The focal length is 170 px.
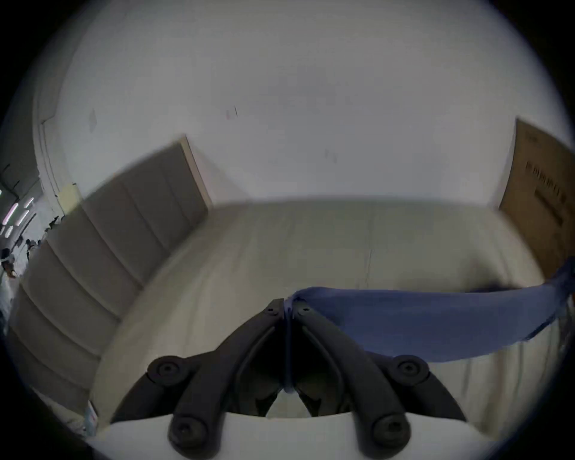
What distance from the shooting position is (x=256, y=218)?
535 mm

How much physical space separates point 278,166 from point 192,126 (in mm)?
413

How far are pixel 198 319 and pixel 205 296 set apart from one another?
58mm

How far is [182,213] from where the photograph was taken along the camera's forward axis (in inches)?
24.53

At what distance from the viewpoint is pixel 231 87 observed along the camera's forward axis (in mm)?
432

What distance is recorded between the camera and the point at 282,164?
604mm

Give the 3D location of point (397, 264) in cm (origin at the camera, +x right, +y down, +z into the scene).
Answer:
(23.2, 7.1, 30.8)

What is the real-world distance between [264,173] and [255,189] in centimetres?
9.2

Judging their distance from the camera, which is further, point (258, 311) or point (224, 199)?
point (224, 199)

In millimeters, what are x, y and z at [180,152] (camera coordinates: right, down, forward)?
(-458, -332, 584)

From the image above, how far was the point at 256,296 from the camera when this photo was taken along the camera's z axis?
12.44 inches

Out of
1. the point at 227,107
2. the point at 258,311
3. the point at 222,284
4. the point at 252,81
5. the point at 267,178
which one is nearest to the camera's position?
the point at 258,311

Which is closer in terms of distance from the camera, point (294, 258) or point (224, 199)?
point (294, 258)

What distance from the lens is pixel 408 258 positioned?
31.1 centimetres

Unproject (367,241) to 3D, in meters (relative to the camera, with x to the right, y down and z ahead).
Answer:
(0.189, 0.025, 0.376)

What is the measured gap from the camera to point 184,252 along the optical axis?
0.47 metres

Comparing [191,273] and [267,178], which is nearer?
[191,273]

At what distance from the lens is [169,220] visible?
0.56 meters

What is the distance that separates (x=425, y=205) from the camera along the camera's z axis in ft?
1.43

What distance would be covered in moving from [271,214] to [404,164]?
0.50 meters

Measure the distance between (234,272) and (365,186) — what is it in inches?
20.71

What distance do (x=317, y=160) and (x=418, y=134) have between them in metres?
0.38

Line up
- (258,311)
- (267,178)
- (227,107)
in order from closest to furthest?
(258,311) → (227,107) → (267,178)
